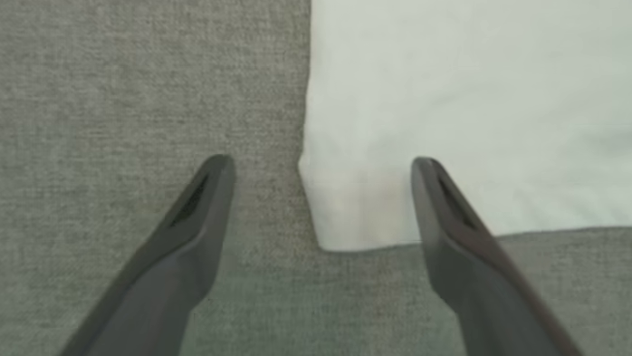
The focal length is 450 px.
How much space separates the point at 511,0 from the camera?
0.402 ft

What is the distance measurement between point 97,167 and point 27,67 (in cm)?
3.0

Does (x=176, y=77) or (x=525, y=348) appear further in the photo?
(x=176, y=77)

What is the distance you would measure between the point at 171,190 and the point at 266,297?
37 mm

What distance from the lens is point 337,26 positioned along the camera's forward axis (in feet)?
0.379

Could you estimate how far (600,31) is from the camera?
0.126 metres

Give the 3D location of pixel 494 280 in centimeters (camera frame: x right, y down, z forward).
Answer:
(2.9, 1.6, 7.3)

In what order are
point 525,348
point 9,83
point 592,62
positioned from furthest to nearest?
point 592,62 > point 9,83 > point 525,348

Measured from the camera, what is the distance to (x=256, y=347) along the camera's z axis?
0.118 meters

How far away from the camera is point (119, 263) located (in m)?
0.109

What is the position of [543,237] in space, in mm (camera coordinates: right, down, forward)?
(63, 16, 125)

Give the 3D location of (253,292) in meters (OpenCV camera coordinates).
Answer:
(-0.016, 0.029, 0.116)

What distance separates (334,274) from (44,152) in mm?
79

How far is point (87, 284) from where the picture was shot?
0.355 ft

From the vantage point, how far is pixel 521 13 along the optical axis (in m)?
0.123

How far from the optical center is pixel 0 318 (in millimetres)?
105

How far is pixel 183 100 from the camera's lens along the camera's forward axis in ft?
0.364

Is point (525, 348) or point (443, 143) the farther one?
point (443, 143)

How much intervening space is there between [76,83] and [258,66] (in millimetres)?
45

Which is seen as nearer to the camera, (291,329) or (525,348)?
(525,348)

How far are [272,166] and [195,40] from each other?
0.125ft

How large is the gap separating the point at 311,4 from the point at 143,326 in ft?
0.287

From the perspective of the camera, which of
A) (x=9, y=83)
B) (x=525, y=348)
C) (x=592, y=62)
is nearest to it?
(x=525, y=348)
